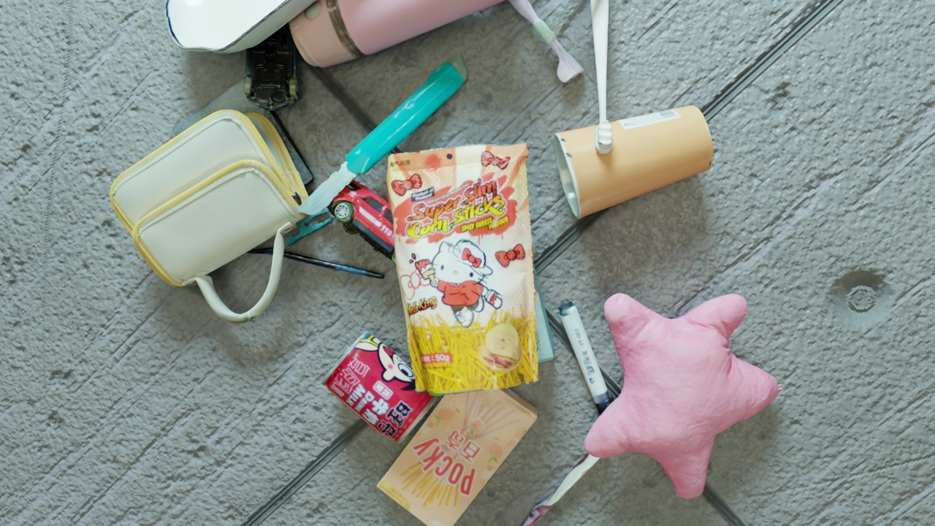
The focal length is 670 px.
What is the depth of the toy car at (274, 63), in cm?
63.1
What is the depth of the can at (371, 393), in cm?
63.8
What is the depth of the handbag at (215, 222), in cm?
62.9
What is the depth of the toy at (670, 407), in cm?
60.3
